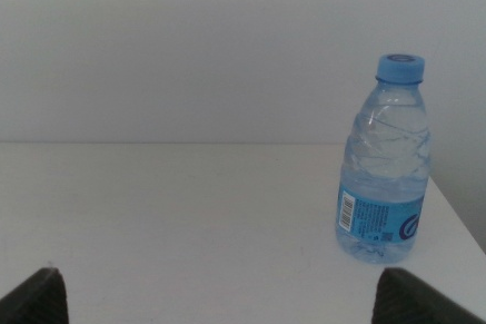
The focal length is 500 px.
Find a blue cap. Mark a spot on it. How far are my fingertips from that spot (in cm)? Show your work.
Where the fingertips would meet: at (221, 304), depth ≈ 11.9 cm
Blue cap: at (399, 70), depth ≈ 35.3 cm
Ahead = object depth - fingertip depth = 35.3 - 11.9 = 23.4 cm
Right of the fingertips ≈ 13.7 cm
Down from the fingertips ≈ -10.1 cm
Total distance = √(ahead² + right² + down²) = √(23.4² + 13.7² + (-10.1)²) = 28.9 cm
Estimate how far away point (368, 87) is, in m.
0.61
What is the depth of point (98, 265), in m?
0.43
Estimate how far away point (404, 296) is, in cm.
10.2
